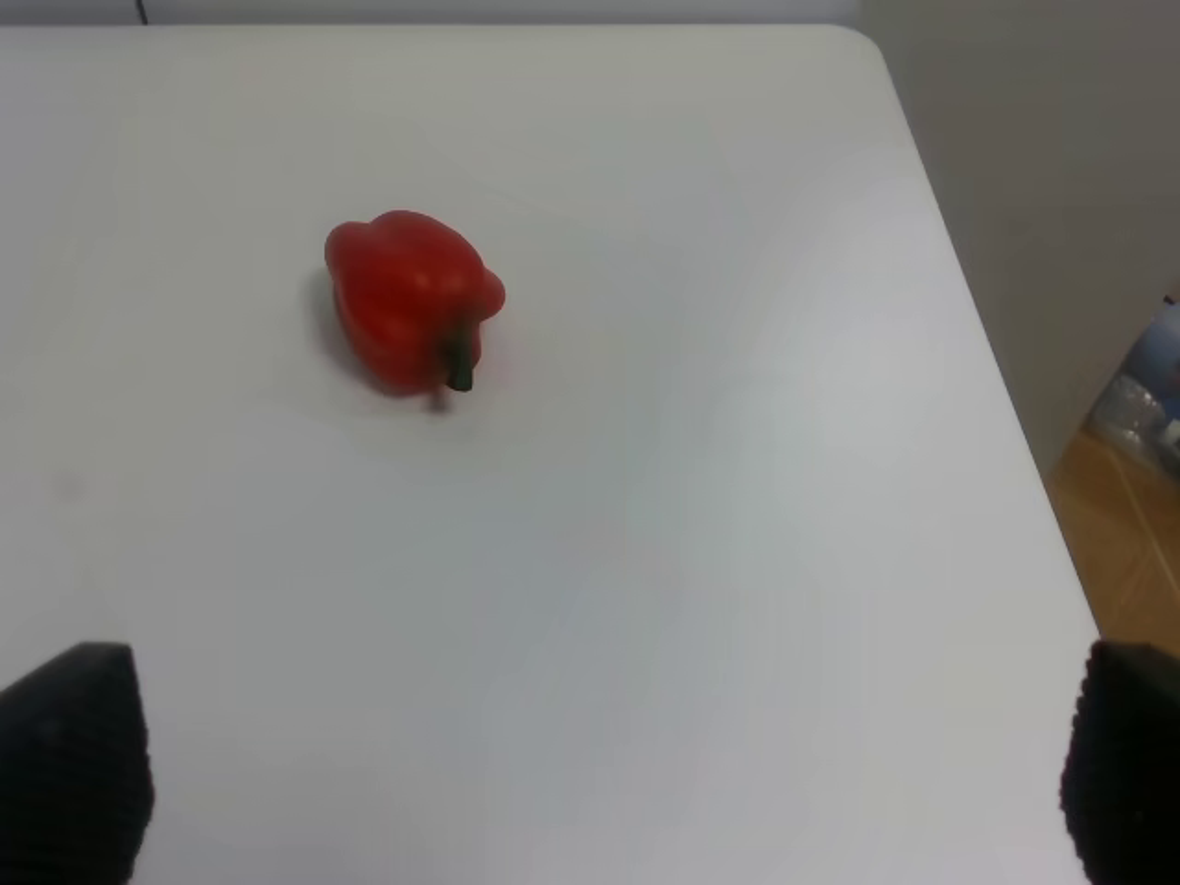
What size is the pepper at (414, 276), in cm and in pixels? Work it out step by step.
True size ≈ 7.2 cm
Endpoints: (398, 211), (442, 387)
Apparent size = √((442 - 398)² + (387 - 211)²) = 181 px
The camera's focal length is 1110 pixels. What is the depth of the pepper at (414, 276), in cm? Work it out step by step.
Distance from the camera = focal length × true size / apparent size = 1110 × 7.2 / 181 = 44.2 cm
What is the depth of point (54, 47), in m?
0.590
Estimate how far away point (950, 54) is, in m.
0.732
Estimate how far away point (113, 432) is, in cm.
43.0
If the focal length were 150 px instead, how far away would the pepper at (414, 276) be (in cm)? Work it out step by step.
Distance from the camera = focal length × true size / apparent size = 150 × 7.2 / 181 = 6.0 cm
